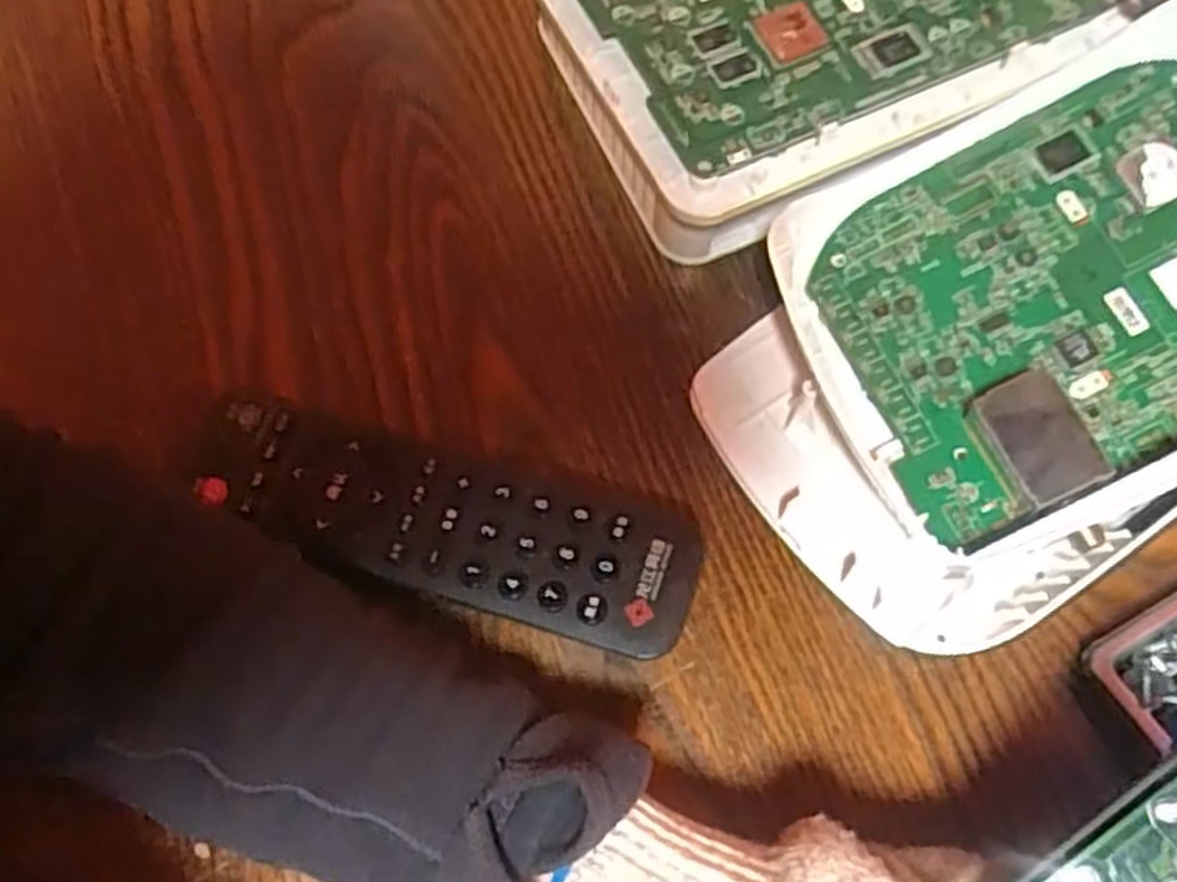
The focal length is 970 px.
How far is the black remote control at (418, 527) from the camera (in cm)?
29.4
